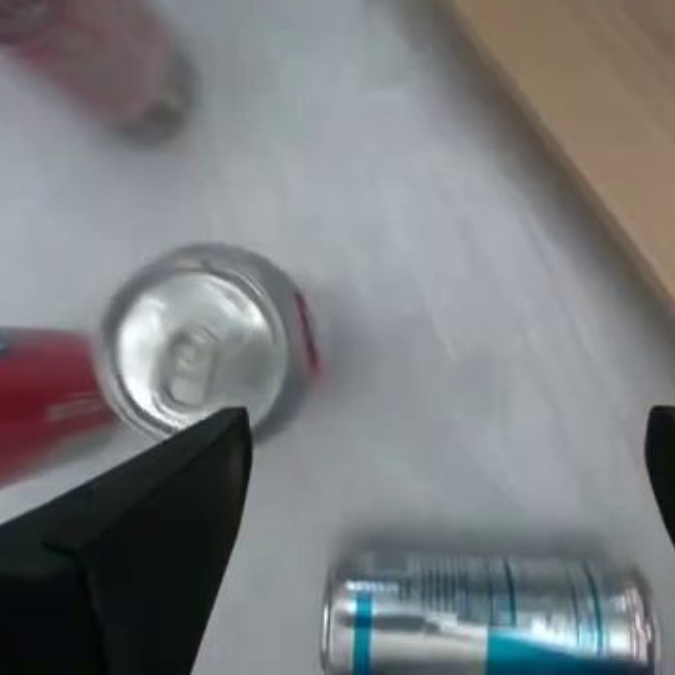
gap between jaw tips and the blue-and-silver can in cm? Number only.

16.9

